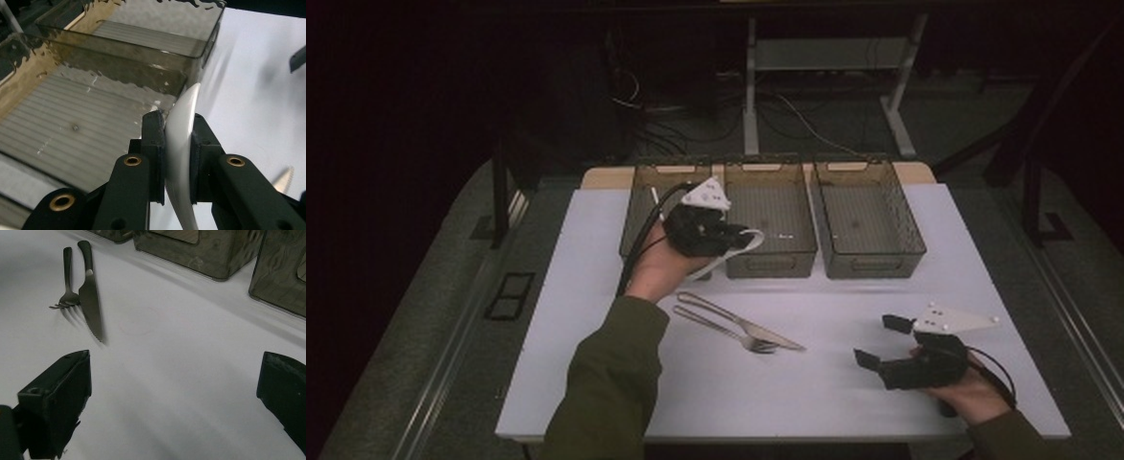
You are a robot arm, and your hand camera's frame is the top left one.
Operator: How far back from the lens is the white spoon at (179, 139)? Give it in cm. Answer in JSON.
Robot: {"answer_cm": 8.7}
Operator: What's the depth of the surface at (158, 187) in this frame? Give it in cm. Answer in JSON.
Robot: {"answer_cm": 8.2}
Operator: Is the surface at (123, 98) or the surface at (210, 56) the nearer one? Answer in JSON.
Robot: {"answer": "surface at (123, 98)"}
